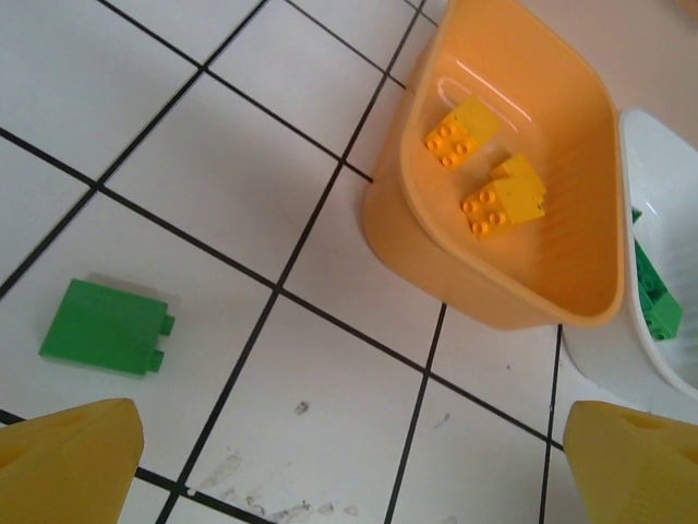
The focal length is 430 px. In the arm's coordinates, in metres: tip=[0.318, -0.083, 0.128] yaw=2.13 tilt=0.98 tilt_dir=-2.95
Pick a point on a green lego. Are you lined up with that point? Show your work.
Green lego: at (104, 328)
Spot straight below the gripper: (224, 440)
Offset right in the image ~ -0.056 m
Offset up in the image ~ 0.040 m
Image right, in the arm's axes = (cos(yaw), sin(yaw)) = (cos(2.13), sin(2.13)) = (-0.531, 0.848)
Image up, in the arm's axes = (-sin(yaw), cos(yaw)) = (-0.848, -0.531)
Move = offset right * image right + offset up * image up = -0.056 * (-0.531, 0.848) + 0.040 * (-0.848, -0.531) = (-0.004, -0.069) m
Goal = tip + move = (0.318, -0.083) + (-0.004, -0.069) = (0.314, -0.152) m
Distance to move = sqrt((-0.004)**2 + (-0.069)**2) = 0.069 m
Lined up (within 0.02 m)? 0.069 >= 0.02, so no
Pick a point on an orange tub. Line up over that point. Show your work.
Orange tub: at (491, 284)
Spot straight below the gripper: (224, 440)
Offset right in the image ~ 0.112 m
Offset up in the image ~ 0.075 m
Image right, in the arm's axes = (cos(yaw), sin(yaw)) = (cos(2.13), sin(2.13)) = (-0.531, 0.848)
Image up, in the arm's axes = (-sin(yaw), cos(yaw)) = (-0.848, -0.531)
Move = offset right * image right + offset up * image up = 0.112 * (-0.531, 0.848) + 0.075 * (-0.848, -0.531) = (-0.123, 0.055) m
Goal = tip + move = (0.318, -0.083) + (-0.123, 0.055) = (0.195, -0.028) m
Distance to move = sqrt((-0.123)**2 + 0.055**2) = 0.135 m
Lined up before the move (within 0.02 m)? 0.135 >= 0.02, so no
